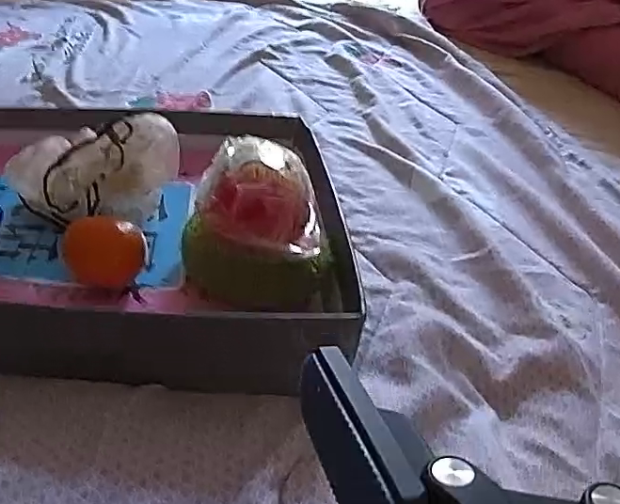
i need the depth for the spot at pixel 347,299
9.3 in
What's the depth of the spot at pixel 166,31 in this frame?
25.9 in
how far away is the spot at pixel 386,199 from the camera in this shot
14.6 in
In this picture, how far from the camera is the spot at pixel 278,350?
8.2 in
Depth estimate for the spot at pixel 164,291, please.
10.0 in
Does the spot at pixel 84,207 sit beyond the 20 in mark from the camera? True or false?
false
